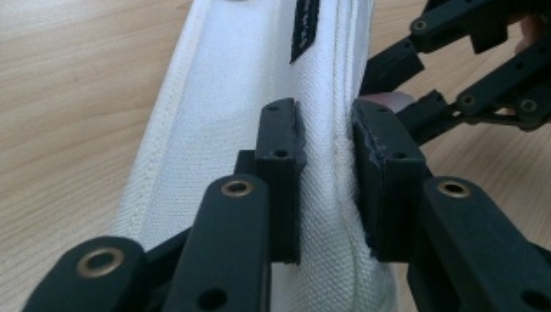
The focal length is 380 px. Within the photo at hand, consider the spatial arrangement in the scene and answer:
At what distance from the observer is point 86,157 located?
18.2 centimetres

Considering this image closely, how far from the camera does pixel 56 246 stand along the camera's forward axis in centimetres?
16.0

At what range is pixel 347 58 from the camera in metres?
0.132

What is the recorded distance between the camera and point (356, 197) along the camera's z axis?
3.78 inches

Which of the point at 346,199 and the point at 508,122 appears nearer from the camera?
the point at 346,199

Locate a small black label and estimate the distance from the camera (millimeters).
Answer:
[306, 21], 154 millimeters

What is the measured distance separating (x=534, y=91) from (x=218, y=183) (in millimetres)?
135

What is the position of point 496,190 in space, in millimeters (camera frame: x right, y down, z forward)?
(140, 22, 232)

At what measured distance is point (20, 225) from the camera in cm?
16.1

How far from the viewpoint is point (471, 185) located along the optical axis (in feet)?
0.247

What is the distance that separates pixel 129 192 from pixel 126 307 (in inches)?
4.90

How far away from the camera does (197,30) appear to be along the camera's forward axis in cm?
22.9

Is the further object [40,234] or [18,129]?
[18,129]

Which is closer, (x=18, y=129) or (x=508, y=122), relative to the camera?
(x=508, y=122)

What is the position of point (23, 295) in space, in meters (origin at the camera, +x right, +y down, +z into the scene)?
(-0.093, 0.052, 0.149)

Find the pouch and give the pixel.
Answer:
(279, 77)

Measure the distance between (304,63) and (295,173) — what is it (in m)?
0.064

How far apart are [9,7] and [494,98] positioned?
0.255m

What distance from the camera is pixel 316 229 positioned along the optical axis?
9.4cm
